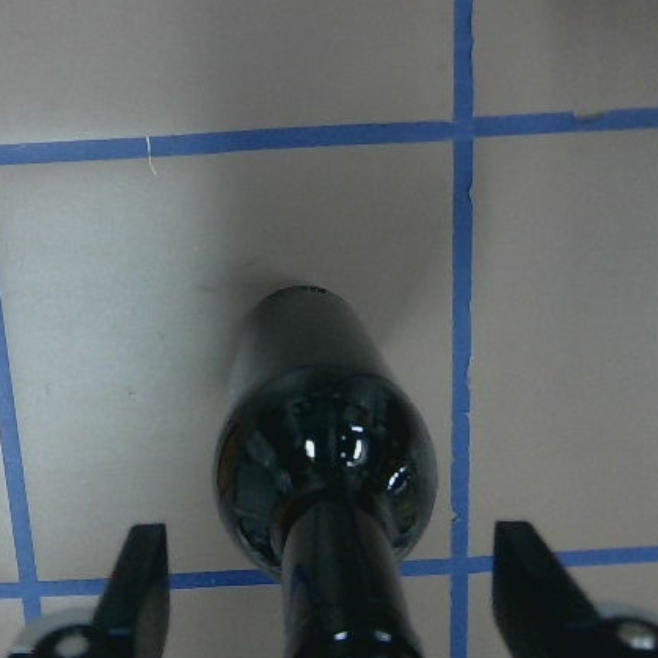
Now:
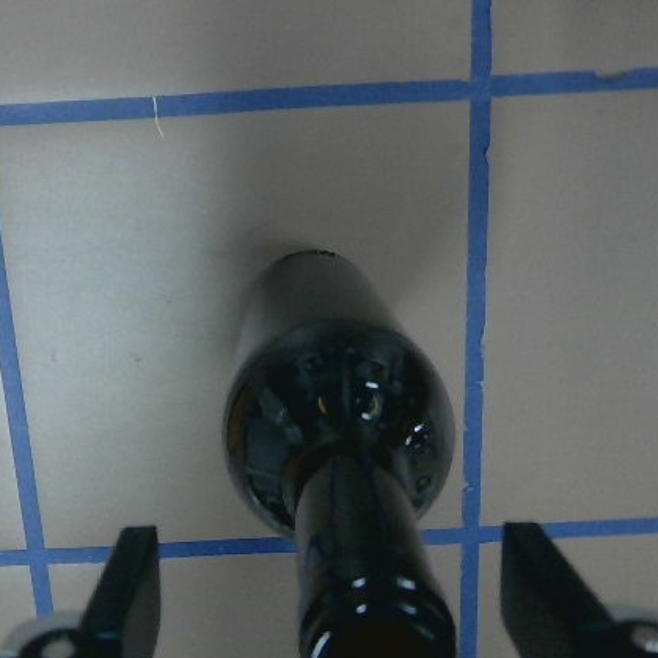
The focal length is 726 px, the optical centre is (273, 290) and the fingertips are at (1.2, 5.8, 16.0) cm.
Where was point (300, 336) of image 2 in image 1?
[288, 381]
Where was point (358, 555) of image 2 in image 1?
[340, 606]
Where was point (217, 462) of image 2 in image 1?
[208, 497]
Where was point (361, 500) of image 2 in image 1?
[344, 550]
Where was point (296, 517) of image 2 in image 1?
[282, 562]
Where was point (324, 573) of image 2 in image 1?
[308, 624]
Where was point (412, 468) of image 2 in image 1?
[395, 511]
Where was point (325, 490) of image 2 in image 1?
[310, 538]
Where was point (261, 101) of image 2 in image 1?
[251, 141]
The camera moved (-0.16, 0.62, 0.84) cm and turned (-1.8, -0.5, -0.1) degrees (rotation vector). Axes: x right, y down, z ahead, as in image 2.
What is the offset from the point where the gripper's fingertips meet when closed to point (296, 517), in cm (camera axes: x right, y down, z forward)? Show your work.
In image 1: (282, 562)
Lens distortion: small, but the shift is too small to rely on once the turn is undone
Estimated depth: about 18.2 cm
Right of the camera = (x - centre x) * depth / focal length = (296 - 273) * 18.2 / 726 = 0.6 cm
Down from the camera = (y - centre y) * depth / focal length = (517 - 290) * 18.2 / 726 = 5.7 cm
From the fingertips = (right, down, depth) - fingertips = (0.6, 5.7, 18.2) - (1.2, 5.8, 16.0) = (-0.6, -0.1, 2.2) cm
If I closed now, would that point be between the fingertips? no
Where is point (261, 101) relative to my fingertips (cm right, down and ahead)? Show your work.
In image 1: (251, 141)
Lens distortion: small, but the shift is too small to rely on once the turn is undone
Estimated depth: about 34.4 cm
Right of the camera = (x - centre x) * depth / focal length = (261 - 273) * 34.4 / 726 = -0.6 cm
Down from the camera = (y - centre y) * depth / focal length = (101 - 290) * 34.4 / 726 = -9.0 cm
From the fingertips = (right, down, depth) - fingertips = (-0.6, -9.0, 34.4) - (1.2, 5.8, 16.0) = (-1.8, -14.8, 18.4) cm
If I closed now, would that point be between the fingertips? no
